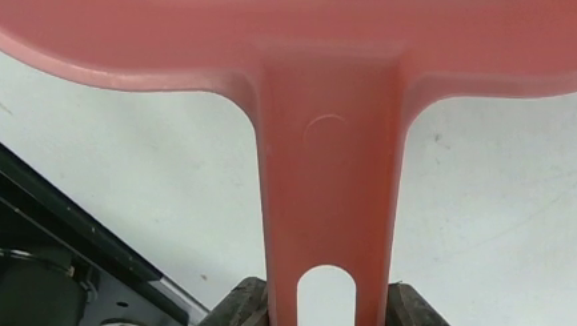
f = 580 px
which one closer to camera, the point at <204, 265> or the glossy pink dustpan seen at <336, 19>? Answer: The glossy pink dustpan seen at <336, 19> is closer to the camera.
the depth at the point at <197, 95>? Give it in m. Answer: It's about 0.192 metres away.
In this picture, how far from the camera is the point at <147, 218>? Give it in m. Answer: I'd say 0.255 metres.
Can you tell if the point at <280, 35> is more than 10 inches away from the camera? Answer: no
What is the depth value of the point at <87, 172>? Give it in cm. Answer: I'd say 23.0 centimetres.
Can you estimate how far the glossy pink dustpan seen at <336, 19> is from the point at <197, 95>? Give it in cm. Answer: roughly 8.9 centimetres
